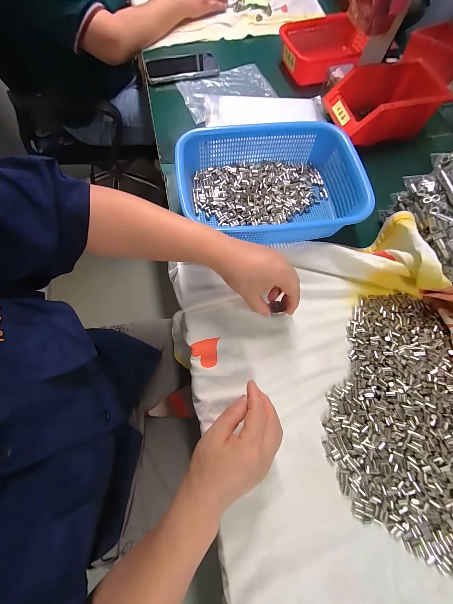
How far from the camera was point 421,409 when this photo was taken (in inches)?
12.34

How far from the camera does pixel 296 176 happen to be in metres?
0.44

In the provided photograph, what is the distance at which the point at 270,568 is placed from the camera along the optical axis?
0.27m

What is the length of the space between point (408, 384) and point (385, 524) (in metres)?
0.17

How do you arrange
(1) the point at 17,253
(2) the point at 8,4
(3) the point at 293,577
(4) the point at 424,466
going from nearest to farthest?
(1) the point at 17,253 → (3) the point at 293,577 → (4) the point at 424,466 → (2) the point at 8,4

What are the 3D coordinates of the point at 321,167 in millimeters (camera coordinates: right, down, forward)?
(177, -255, 449)

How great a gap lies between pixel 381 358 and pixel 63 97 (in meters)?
1.09

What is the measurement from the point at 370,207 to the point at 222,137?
0.858 ft

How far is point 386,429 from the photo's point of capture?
1.016 ft

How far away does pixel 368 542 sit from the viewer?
28.0cm

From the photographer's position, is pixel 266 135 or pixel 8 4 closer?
pixel 266 135

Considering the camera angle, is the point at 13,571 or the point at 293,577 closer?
the point at 13,571

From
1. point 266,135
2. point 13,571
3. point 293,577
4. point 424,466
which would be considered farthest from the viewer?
point 266,135

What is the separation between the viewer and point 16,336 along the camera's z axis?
0.623 ft

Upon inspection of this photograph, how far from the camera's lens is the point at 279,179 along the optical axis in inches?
16.91

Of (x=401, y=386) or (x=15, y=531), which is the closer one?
(x=15, y=531)

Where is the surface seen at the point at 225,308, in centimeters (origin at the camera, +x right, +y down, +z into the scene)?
(-0.4, 1.0, 35.6)

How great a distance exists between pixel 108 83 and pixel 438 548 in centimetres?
115.5

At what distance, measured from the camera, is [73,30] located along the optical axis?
52.1 centimetres

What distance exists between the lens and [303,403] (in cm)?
32.1

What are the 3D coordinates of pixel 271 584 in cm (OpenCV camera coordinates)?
(4.8, 31.4, 26.1)

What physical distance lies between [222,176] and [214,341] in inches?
11.81

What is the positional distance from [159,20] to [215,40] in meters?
0.14
